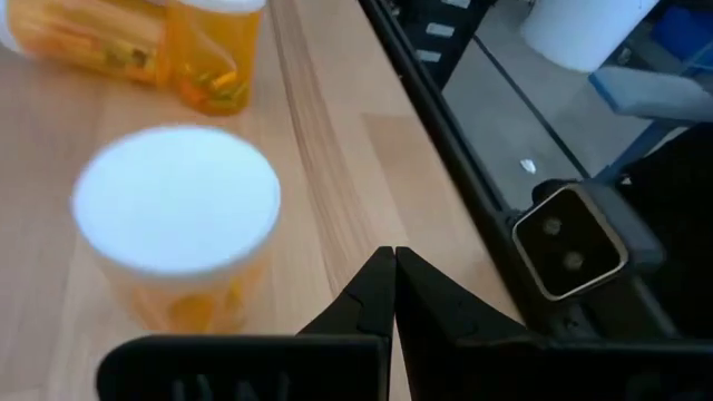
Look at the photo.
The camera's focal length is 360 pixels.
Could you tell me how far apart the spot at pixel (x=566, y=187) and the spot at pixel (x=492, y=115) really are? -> 189.5 cm
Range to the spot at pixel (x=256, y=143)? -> 20.1 cm
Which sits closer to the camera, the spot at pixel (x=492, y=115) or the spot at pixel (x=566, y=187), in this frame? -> The spot at pixel (x=566, y=187)
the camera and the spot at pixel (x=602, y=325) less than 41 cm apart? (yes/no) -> Yes
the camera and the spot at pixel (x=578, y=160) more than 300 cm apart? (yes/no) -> No
